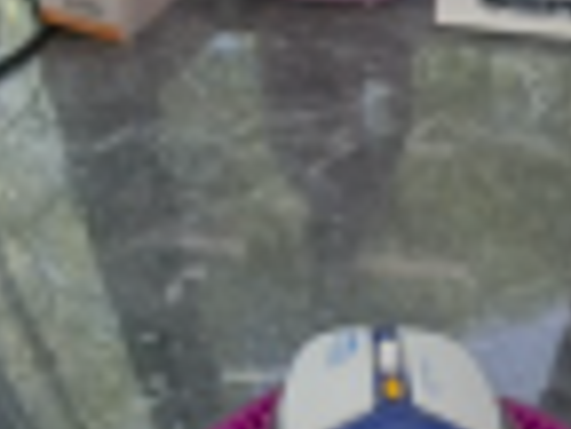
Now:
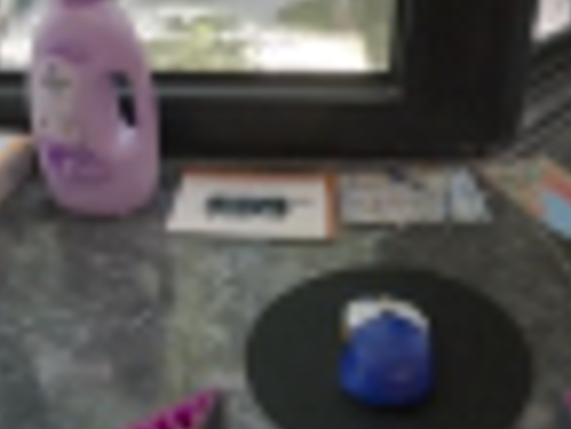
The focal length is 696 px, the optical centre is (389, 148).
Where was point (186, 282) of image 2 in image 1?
[480, 82]
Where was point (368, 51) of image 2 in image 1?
out of view
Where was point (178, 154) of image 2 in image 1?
out of view
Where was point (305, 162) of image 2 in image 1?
out of view
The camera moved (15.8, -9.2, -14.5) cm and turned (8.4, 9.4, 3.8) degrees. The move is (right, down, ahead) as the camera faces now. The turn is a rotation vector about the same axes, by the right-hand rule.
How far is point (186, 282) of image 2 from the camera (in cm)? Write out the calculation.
In image 1: (480, 82)
Lens distortion: too large to triangulate
Depth ≈ 57.0 cm
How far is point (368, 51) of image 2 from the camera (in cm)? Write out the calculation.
In image 1: out of view, so can't triangulate
Depth ≈ 77.3 cm
